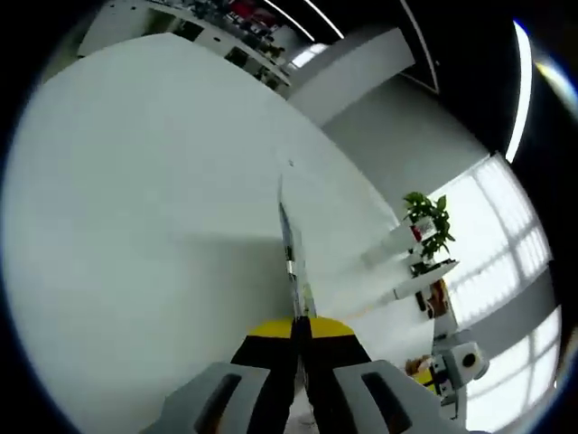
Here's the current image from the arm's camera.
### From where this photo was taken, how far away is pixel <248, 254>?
6.8 in

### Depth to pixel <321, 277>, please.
10.2 in

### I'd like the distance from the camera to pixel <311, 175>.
17.6 in

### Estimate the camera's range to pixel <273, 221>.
9.1 in

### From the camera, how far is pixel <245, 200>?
8.1 in

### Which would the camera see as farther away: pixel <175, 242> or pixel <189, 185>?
pixel <189, 185>

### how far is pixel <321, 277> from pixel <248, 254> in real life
4.9 in

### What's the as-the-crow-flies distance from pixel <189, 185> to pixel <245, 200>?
2.7 in

